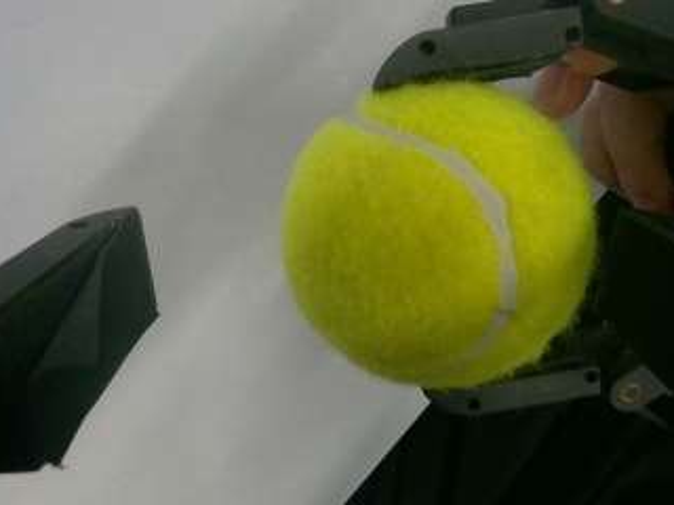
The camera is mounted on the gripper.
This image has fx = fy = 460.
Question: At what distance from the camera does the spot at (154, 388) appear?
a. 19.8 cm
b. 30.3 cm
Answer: a

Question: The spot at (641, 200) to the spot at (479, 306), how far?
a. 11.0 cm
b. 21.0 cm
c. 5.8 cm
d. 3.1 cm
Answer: a

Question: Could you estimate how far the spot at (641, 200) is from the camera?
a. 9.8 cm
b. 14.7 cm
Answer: b

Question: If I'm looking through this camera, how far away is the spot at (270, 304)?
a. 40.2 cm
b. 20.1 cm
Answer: b

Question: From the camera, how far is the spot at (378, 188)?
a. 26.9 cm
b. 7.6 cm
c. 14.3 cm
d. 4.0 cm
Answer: b

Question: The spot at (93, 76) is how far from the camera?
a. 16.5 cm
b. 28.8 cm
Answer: a

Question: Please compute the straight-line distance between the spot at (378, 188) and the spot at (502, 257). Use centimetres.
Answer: 2.3 cm

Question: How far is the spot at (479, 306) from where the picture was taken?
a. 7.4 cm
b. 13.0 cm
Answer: a

